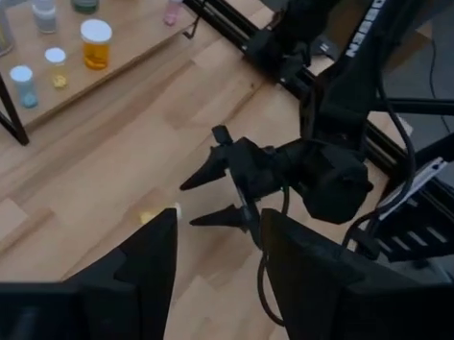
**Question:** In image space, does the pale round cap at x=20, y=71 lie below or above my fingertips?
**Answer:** In the picture, the pale round cap at x=20, y=71 is above the fingertips.

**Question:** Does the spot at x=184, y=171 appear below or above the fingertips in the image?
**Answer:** In the image, the spot at x=184, y=171 is above the fingertips.

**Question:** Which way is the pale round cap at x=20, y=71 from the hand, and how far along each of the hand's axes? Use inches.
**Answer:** 9.3 in to the left, 1.5 in up and 12.7 in forward, gripper frame.

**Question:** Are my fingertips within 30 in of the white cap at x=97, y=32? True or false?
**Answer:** true

